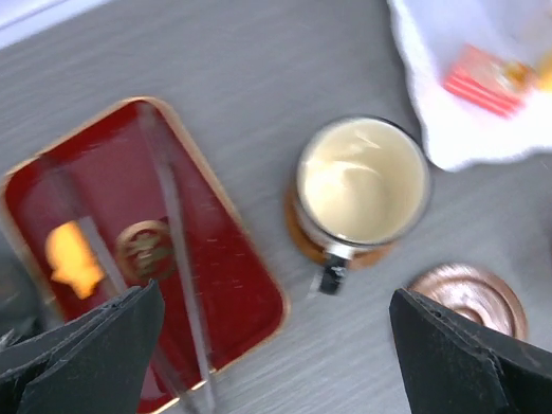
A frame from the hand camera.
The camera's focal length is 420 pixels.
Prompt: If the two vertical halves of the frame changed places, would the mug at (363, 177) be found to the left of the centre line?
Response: Yes.

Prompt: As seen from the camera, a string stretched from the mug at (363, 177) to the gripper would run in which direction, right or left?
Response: Left.

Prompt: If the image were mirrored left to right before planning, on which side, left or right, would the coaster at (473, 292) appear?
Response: Left.

